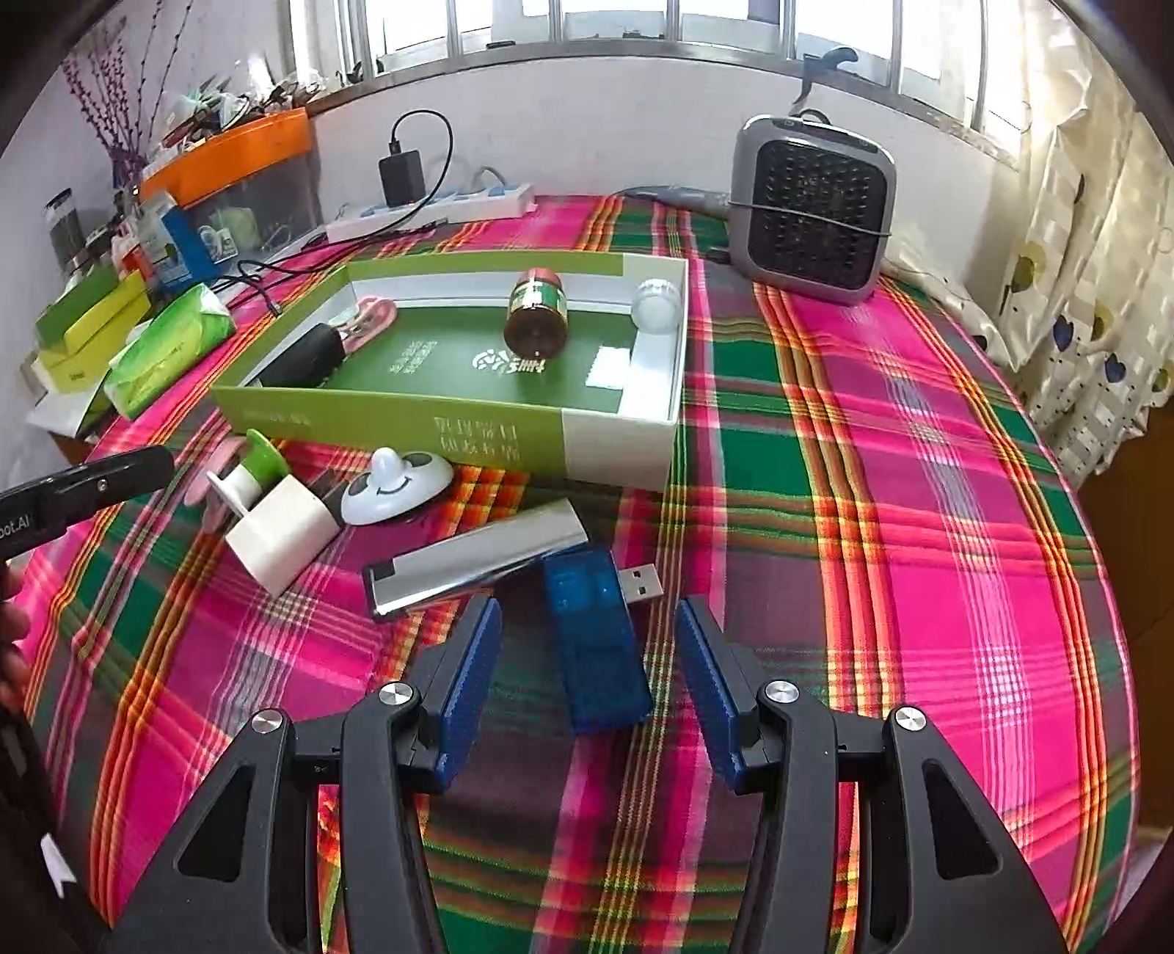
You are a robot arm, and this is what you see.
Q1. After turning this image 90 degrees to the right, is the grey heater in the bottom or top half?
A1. bottom

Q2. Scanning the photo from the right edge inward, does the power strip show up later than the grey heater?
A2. yes

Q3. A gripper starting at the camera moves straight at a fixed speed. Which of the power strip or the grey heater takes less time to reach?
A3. the grey heater

